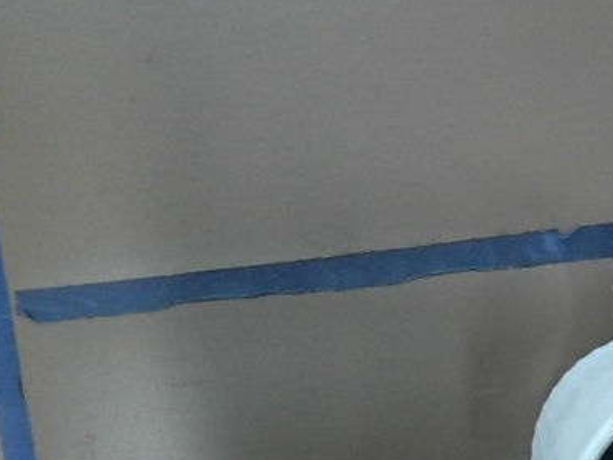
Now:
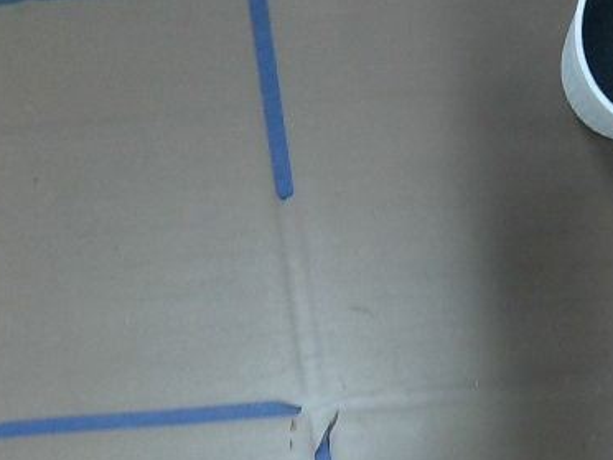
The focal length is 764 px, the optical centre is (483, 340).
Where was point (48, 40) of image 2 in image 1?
out of view
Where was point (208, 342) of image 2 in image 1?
out of view
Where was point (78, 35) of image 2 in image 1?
out of view
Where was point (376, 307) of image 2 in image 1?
out of view
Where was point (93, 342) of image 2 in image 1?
out of view
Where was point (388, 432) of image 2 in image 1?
out of view
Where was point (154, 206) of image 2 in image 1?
out of view
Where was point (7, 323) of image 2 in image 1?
out of view
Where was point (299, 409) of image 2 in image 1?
out of view
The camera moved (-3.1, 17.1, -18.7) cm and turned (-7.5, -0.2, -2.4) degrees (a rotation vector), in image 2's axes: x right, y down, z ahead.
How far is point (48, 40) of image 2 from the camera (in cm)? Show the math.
In image 1: out of view, so can't triangulate
Estimated depth ≈ 41.0 cm
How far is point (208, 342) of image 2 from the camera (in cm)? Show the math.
In image 1: out of view, so can't triangulate
Estimated depth ≈ 44.3 cm
